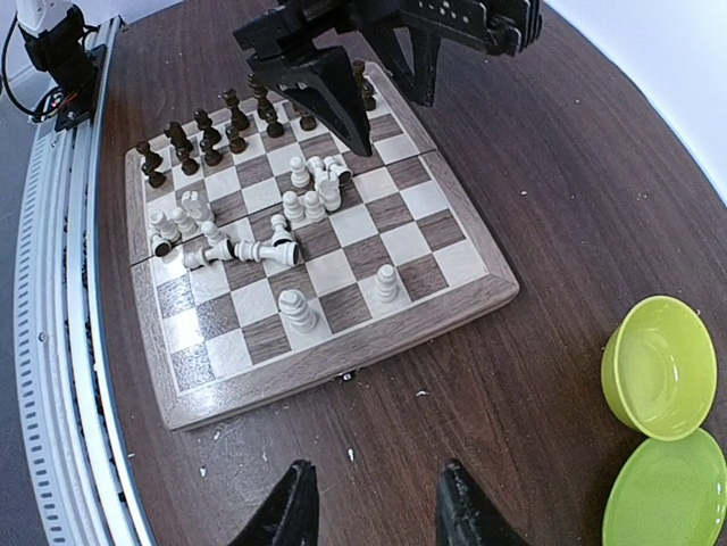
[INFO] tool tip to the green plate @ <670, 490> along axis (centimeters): 6.9
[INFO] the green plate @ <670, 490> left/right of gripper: right
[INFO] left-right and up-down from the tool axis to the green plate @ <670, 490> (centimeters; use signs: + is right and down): [26.2, 18.1]
